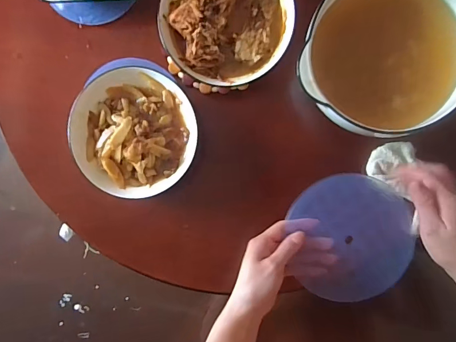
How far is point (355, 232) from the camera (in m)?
0.425
